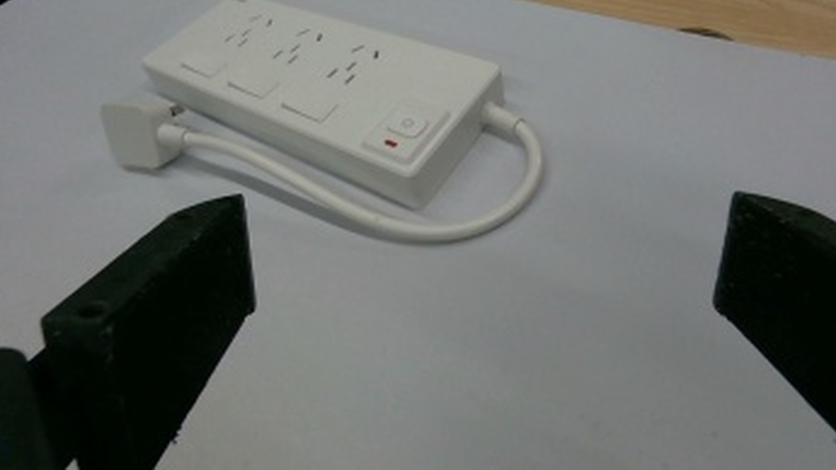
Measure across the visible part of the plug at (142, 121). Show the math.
Physical size ≈ 4.0 cm
Edges: (142, 95), (142, 168)
Size in the image = 168 − 95 = 73 px
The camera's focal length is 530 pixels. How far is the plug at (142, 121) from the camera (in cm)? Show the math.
Depth = focal length × physical size / size in the image = 530 × 4.0 / 73 = 29.0 cm
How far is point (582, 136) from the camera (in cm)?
26.7
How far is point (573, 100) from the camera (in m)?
0.286
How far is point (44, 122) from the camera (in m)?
0.342
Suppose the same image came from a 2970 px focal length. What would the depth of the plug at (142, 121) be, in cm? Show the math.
Depth = focal length × physical size / size in the image = 2970 × 4.0 / 73 = 162.7 cm
